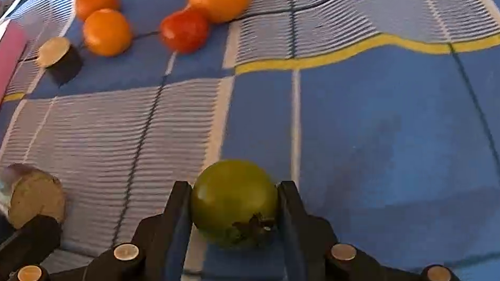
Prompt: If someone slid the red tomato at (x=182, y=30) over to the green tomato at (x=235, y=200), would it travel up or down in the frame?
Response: Down

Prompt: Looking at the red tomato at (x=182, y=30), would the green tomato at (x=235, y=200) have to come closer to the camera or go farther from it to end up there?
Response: Farther

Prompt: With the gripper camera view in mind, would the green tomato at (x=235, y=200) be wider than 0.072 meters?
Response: No

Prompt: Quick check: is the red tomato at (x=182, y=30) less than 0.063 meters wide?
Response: Yes

